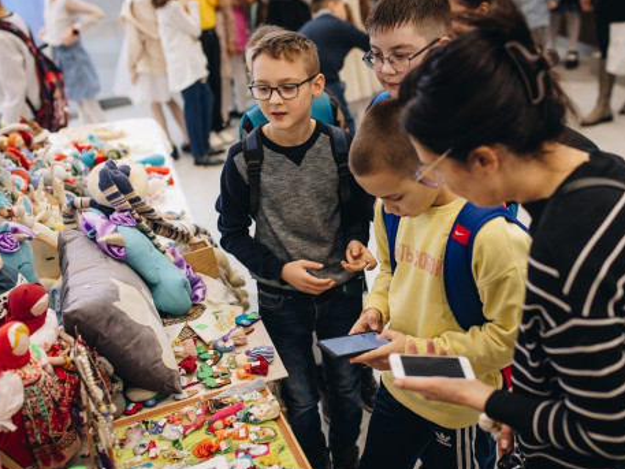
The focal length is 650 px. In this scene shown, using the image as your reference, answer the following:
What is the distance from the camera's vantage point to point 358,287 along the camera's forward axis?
7.11 feet

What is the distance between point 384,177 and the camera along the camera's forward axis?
4.79 ft

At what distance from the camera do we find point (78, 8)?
17.3 ft

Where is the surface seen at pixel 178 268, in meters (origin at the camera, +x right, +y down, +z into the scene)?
(-0.50, 0.13, 2.41)

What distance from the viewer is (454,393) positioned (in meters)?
1.15

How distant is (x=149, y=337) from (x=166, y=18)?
3.87 metres

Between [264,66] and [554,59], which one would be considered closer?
[554,59]

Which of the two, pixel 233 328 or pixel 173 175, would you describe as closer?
pixel 233 328

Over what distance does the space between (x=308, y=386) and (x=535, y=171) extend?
138 cm

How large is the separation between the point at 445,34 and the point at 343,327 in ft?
3.23

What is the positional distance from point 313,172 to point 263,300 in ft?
1.60

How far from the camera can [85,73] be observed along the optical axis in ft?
18.0

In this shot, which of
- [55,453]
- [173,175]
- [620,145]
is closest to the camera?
[55,453]

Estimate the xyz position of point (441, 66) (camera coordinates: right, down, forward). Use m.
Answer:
(0.19, -0.25, 0.97)

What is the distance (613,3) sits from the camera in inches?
196

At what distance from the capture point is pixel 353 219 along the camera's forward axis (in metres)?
2.11

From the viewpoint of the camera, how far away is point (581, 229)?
3.04 feet

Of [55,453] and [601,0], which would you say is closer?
[55,453]

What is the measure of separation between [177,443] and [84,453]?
28 cm

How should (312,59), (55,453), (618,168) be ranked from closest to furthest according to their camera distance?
1. (618,168)
2. (55,453)
3. (312,59)

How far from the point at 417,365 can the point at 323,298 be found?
2.95ft

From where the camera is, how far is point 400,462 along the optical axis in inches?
67.7

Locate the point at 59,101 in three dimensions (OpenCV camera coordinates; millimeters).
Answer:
(-1791, -938, 4635)
